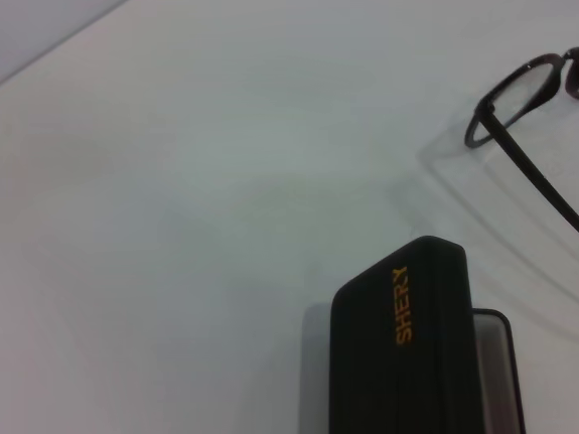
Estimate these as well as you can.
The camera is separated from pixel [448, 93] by 0.363 m.
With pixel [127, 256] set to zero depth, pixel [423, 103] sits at 0.067 m.
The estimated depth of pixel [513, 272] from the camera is 0.302 m.
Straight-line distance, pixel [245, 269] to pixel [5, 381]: 0.113 m.
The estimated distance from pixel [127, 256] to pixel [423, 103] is 0.188 m.
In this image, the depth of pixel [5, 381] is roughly 0.255 m.
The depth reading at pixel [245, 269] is 0.291 m.
